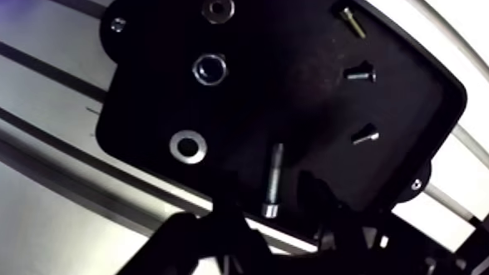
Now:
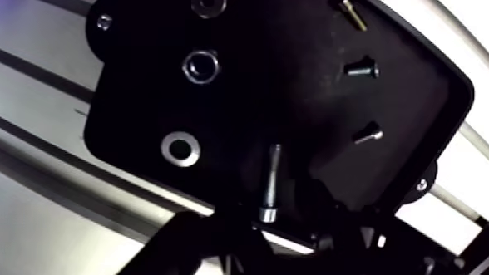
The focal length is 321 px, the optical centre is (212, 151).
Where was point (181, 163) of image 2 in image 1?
[188, 160]
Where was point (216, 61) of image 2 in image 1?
[224, 65]
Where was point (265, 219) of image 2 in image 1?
[267, 214]
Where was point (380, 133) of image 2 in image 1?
[376, 134]
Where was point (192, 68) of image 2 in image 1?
[201, 70]
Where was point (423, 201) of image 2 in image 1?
[417, 200]
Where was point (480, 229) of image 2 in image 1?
[473, 229]
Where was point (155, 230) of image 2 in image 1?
[160, 225]
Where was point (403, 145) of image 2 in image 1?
[399, 146]
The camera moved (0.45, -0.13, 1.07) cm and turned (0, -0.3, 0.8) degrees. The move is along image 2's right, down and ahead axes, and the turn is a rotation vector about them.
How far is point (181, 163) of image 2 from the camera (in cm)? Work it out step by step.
Same point in image 1: (188, 160)
Lens distortion: small
With the camera's turn undone = (188, 160) rotated by (0, 0.3, -0.8) degrees = (190, 160)
Disparity in x = 190 - 181 = 9 px, too small to triangulate
Depth ≈ 19.2 cm
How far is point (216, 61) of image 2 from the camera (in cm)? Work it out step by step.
Same point in image 1: (224, 65)
Lens distortion: small
With the camera's turn undone = (224, 65) rotated by (0, 0.3, -0.8) degrees = (224, 65)
Disparity in x = 224 - 216 = 8 px, too small to triangulate
Depth ≈ 15.5 cm
